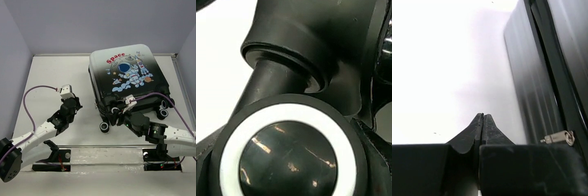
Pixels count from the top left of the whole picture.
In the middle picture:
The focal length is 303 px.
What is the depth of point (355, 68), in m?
0.138
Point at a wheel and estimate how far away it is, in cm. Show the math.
Pixel: (287, 181)
Edges: (210, 175), (367, 175)
Size in pixels = 367 − 210 = 157 px
Actual size ≈ 5.2 cm
Depth = focal length × actual size ÷ size in pixels = 303 × 5.2 ÷ 157 = 10.0 cm
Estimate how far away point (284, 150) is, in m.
0.103
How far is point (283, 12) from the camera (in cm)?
14.1
